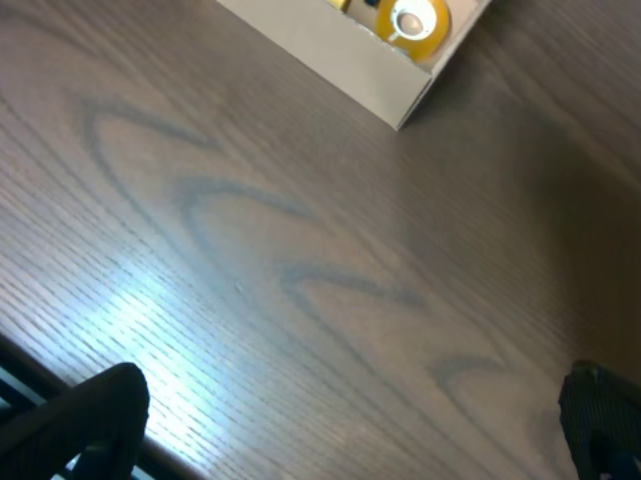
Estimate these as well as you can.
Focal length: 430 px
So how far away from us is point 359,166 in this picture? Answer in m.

About 0.333 m

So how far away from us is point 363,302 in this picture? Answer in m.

About 0.328 m

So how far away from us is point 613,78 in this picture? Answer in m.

About 0.345 m

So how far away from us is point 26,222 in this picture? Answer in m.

About 0.322 m

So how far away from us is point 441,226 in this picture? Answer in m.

About 0.333 m

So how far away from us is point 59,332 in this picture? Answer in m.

About 0.319 m

